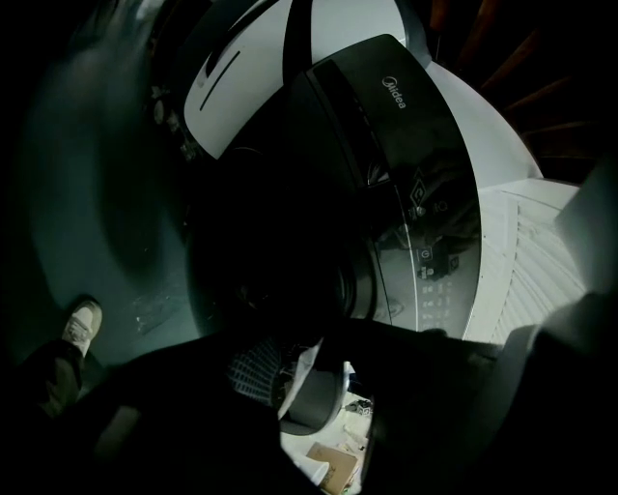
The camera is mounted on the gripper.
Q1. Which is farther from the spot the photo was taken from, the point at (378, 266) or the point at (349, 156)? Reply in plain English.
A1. The point at (378, 266).

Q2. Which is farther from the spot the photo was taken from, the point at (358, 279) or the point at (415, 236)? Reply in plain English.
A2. The point at (358, 279).

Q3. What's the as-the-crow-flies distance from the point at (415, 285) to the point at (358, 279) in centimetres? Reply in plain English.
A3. Straight line: 7.8 cm.

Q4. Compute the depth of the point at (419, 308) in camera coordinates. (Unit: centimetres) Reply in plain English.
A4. I'd say 17.6 cm.

